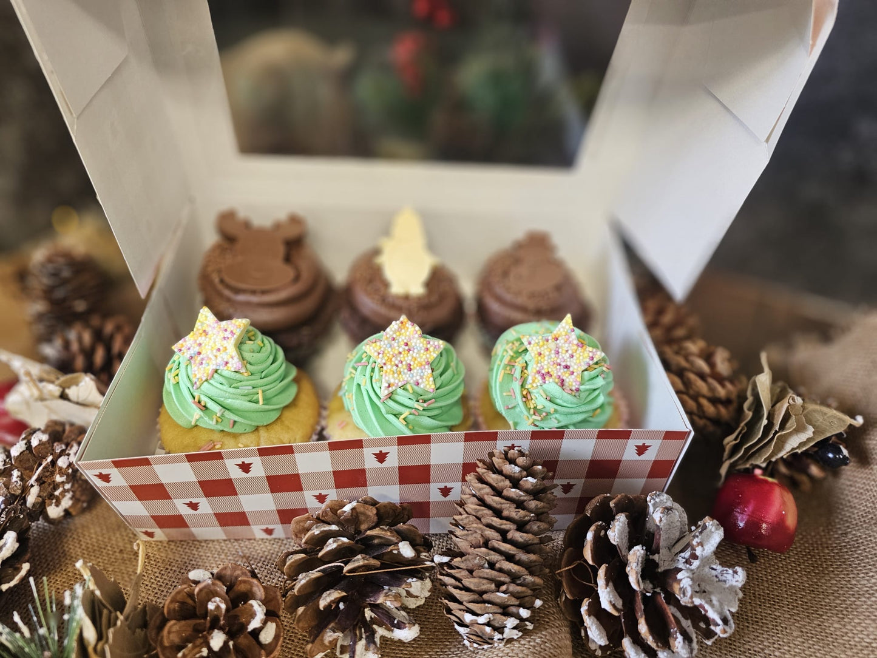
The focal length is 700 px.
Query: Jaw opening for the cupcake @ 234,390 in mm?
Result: 71
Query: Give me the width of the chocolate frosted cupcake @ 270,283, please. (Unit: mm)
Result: 65
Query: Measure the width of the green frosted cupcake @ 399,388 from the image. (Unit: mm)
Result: 63
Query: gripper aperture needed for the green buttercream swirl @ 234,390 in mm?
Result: 61
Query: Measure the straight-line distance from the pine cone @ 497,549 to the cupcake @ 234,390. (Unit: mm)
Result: 134
